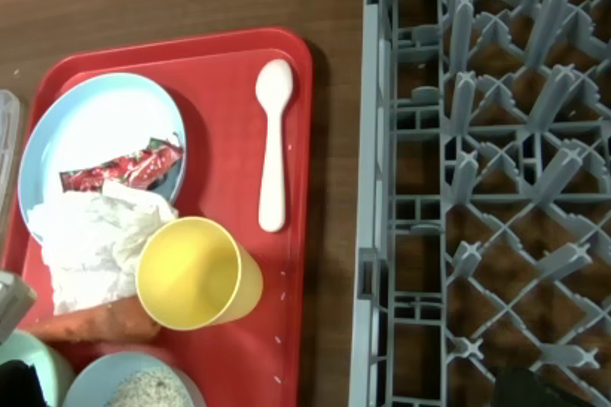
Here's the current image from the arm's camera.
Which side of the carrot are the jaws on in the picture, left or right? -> right
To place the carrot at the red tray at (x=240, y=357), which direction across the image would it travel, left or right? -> right
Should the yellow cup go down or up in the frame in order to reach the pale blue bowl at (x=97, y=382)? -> down
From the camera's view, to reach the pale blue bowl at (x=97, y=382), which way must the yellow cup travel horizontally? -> left
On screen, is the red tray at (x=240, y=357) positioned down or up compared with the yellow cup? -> down
